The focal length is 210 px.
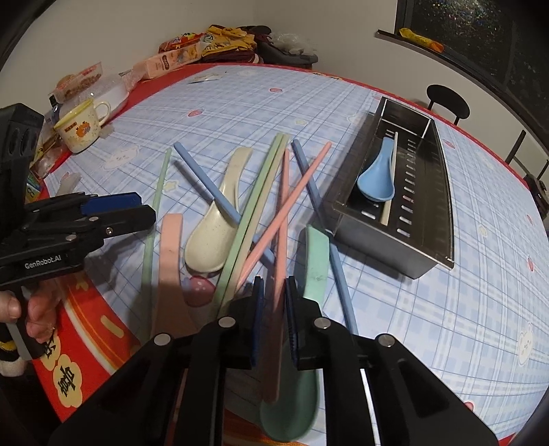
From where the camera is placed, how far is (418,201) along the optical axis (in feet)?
0.609

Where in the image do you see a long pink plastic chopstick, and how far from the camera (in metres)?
[280, 218], 0.154 metres

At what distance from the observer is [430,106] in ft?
2.279

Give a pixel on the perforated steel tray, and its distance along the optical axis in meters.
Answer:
[428, 191], 0.191 meters

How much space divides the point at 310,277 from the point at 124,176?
0.246 m

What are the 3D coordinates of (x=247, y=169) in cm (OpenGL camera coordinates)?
(-2.6, 6.0, -20.8)

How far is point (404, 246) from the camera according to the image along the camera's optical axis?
11.9 cm

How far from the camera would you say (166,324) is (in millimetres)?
112

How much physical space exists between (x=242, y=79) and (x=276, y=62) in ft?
2.026

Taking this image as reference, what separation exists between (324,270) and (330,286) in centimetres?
1.8

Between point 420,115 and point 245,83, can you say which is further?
point 245,83

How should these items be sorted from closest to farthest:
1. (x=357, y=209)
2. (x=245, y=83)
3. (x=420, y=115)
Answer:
(x=357, y=209) < (x=420, y=115) < (x=245, y=83)

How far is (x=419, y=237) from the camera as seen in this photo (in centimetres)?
16.1

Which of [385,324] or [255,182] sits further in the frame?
[255,182]

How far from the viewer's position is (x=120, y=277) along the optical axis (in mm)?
140

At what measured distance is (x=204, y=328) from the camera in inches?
2.85

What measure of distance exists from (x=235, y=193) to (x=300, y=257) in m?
0.073

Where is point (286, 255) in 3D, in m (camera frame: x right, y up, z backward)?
(0.009, -0.018, -0.141)

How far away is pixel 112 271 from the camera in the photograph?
5.60 inches
